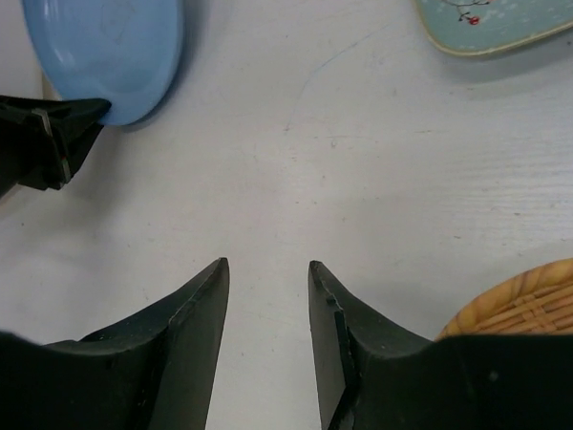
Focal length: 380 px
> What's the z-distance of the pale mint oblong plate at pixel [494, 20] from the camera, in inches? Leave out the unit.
7.1
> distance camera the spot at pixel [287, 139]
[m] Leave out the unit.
0.263
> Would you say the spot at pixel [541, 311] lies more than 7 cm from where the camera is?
yes
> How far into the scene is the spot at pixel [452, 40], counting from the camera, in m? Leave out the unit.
0.183
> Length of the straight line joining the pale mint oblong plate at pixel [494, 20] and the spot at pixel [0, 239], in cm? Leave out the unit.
68.2
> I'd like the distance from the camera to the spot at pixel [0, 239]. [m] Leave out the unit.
0.571
